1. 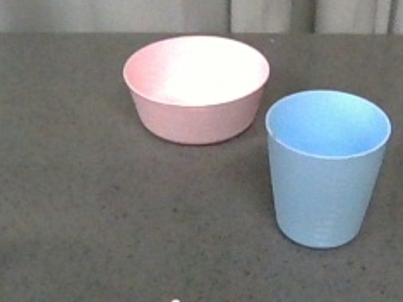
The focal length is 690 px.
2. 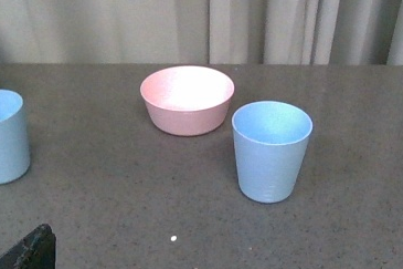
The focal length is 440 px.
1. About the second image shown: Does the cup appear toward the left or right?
Right
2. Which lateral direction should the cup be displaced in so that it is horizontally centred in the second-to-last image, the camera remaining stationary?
Left
